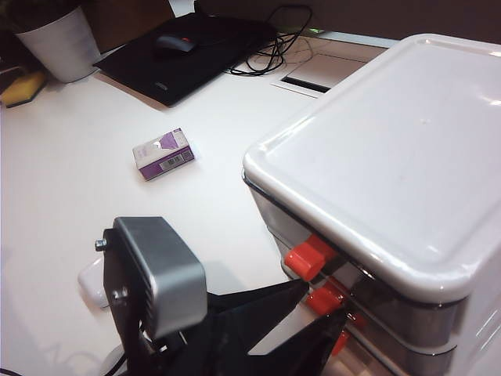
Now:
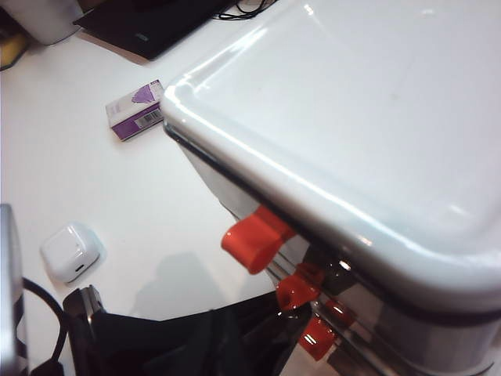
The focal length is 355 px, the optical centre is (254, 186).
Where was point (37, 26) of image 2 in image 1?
[58, 66]
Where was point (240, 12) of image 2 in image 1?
[250, 70]
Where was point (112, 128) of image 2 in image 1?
[139, 169]
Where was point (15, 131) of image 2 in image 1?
[40, 164]
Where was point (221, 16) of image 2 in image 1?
[232, 71]
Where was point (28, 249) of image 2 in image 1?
[63, 276]
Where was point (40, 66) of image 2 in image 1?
[60, 103]
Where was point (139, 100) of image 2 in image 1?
[164, 146]
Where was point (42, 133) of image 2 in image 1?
[68, 169]
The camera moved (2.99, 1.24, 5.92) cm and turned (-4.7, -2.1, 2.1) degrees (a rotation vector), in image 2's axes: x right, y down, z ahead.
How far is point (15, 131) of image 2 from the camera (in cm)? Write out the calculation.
Same point in image 1: (40, 164)
Lens distortion: small
Without the rotation = (40, 164) rotated by (4.7, 2.1, -2.1) degrees = (55, 143)
Shift in x = 55 - 15 = 40 px
Pixels from centre = 55 - 254 = -199 px
Depth = (focal length * move right - pixels from centre * move ahead) / shift = (355 * 2.99 - (-199) * 5.92) / 40 = (1061.45 - (-1178.08)) / 40 = 2239.53 / 40 = 56.0 cm
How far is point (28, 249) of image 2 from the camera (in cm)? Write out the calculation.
Same point in image 1: (63, 276)
Lens distortion: small
Without the rotation = (63, 276) rotated by (4.7, 2.1, -2.1) degrees = (85, 251)
Shift in x = 85 - 28 = 57 px
Pixels from centre = 85 - 254 = -169 px
Depth = (focal length * move right - pixels from centre * move ahead) / shift = (355 * 2.99 - (-169) * 5.92) / 57 = (1061.45 - (-1000.48)) / 57 = 2061.93 / 57 = 36.2 cm
